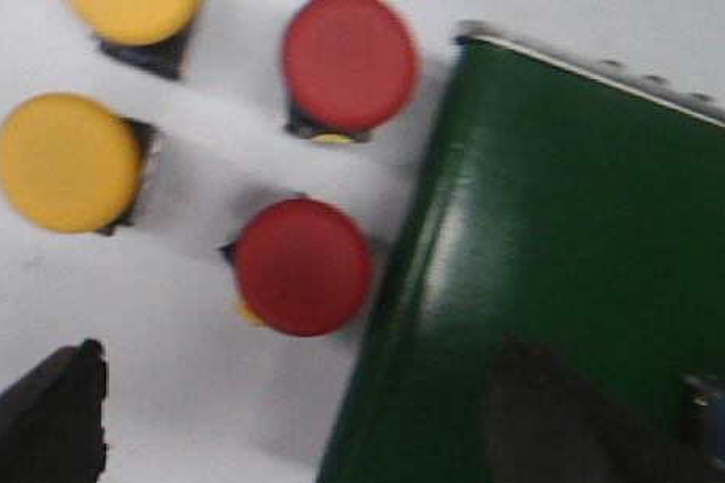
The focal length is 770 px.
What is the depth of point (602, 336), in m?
0.225
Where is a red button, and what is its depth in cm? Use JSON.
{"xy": [301, 257], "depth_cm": 21.1}
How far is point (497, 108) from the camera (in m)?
0.220
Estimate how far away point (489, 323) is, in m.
0.222
